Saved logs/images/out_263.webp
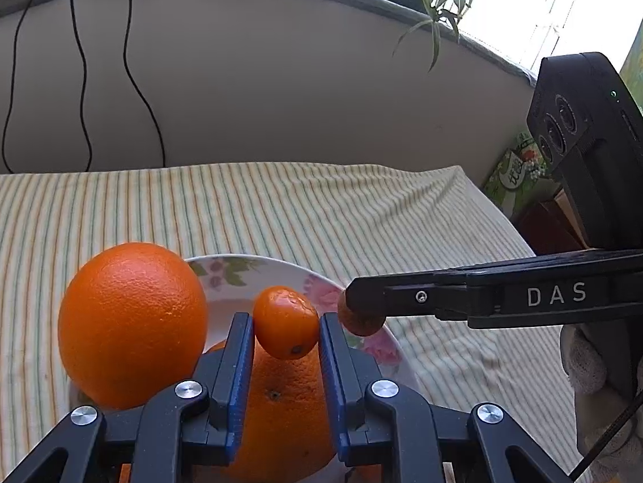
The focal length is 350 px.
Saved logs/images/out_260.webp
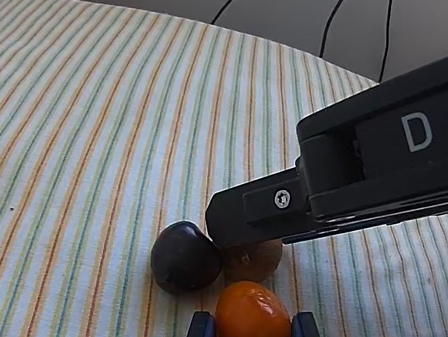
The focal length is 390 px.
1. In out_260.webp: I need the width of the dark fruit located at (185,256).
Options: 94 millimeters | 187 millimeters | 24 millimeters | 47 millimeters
24 millimeters
